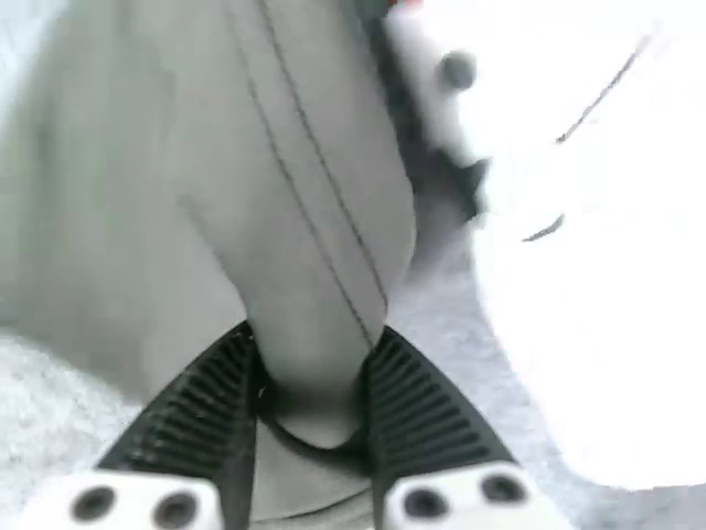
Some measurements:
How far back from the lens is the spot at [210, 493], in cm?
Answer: roughly 7.5 cm
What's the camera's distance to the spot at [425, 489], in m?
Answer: roughly 0.076 m
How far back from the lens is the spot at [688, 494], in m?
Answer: roughly 0.232 m
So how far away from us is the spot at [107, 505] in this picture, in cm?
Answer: roughly 7.5 cm
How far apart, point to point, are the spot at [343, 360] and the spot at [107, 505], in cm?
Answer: roughly 5.8 cm
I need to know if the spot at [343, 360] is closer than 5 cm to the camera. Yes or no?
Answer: no
